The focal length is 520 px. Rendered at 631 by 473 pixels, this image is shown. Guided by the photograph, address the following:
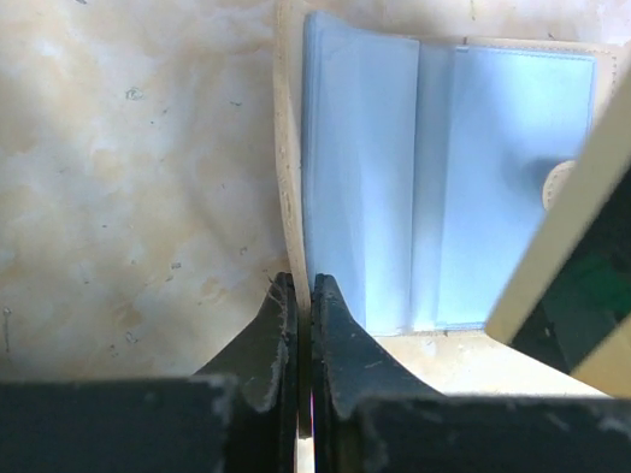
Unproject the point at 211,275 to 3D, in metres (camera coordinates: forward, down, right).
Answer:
(0.172, 0.013, -0.034)

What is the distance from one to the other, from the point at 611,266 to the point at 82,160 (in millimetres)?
141

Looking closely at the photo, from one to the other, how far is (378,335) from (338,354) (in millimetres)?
100

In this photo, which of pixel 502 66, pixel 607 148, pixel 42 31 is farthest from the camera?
pixel 502 66

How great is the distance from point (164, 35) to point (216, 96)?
23 millimetres

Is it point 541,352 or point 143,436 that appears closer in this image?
point 143,436

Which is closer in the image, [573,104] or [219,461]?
[219,461]

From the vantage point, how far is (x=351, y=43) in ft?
0.51

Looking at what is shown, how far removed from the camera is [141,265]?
166 mm

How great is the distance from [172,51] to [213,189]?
44 mm

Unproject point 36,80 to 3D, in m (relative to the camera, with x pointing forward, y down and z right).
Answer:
(0.147, -0.045, -0.081)

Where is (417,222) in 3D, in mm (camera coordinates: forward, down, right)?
(176, -5, 34)

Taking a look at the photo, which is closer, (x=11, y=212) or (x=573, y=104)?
(x=11, y=212)

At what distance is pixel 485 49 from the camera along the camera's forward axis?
169mm

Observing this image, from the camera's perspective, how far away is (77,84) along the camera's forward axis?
0.492 feet

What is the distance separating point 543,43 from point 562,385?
0.14 metres

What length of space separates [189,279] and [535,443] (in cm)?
14.9

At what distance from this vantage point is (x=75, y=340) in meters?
0.17

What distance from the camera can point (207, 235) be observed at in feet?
0.55

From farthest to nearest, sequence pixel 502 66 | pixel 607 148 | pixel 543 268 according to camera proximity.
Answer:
pixel 502 66
pixel 543 268
pixel 607 148

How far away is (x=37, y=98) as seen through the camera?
148mm

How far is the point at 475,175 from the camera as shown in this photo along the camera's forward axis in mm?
178

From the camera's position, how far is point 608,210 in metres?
0.07
